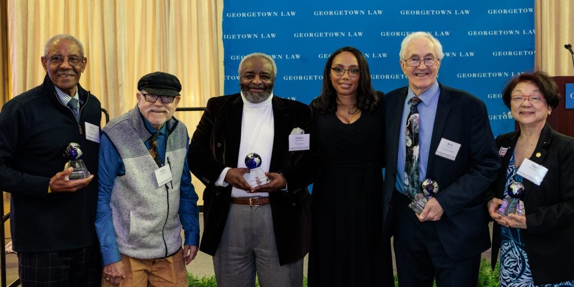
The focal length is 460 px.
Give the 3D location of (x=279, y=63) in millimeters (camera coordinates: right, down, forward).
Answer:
(-94, -1079, 6199)

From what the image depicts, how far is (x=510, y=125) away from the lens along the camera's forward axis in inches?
244

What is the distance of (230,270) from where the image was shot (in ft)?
8.38

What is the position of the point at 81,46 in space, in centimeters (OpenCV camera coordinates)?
(-112, -53, 251)

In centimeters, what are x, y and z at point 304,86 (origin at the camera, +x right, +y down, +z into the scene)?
(24, -77, 623)

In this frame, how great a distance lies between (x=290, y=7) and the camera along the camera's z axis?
617cm

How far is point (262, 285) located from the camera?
261cm

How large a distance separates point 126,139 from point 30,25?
17.3 feet

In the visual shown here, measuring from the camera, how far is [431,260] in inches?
103

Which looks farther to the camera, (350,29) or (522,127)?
(350,29)

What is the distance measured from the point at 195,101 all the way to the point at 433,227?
14.9ft

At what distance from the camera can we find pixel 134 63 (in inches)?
254

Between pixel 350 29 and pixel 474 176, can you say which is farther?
pixel 350 29

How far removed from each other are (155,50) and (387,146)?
4.61m

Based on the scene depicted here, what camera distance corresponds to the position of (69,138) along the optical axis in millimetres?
2365

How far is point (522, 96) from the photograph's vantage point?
245 cm

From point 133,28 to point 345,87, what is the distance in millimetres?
4613

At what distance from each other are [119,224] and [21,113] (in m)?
0.73

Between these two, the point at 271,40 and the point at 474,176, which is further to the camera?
the point at 271,40

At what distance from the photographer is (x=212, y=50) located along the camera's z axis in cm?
639

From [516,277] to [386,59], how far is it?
13.7ft
